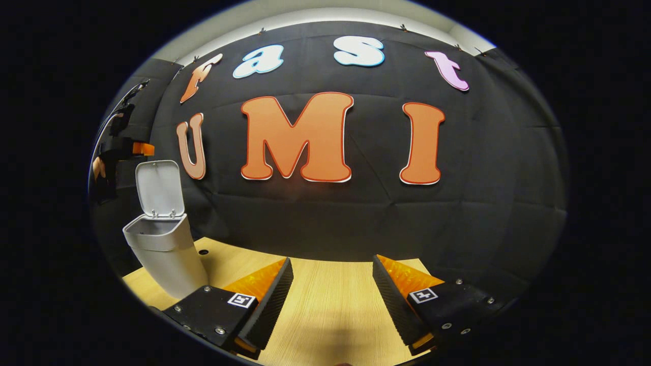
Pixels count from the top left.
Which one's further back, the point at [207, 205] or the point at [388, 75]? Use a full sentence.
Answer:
Out of the point at [207, 205] and the point at [388, 75], the one further from the camera is the point at [207, 205].
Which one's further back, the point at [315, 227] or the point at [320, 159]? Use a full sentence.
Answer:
Out of the point at [315, 227] and the point at [320, 159], the one further from the camera is the point at [315, 227].
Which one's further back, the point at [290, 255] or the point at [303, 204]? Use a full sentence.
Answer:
Out of the point at [290, 255] and the point at [303, 204], the one further from the camera is the point at [290, 255].
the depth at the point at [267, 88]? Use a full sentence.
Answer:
Along the camera's viewing axis, the point at [267, 88] is 0.436 metres out.
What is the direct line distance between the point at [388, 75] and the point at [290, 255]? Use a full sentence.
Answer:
The point at [388, 75] and the point at [290, 255] sit about 0.847 metres from each other.
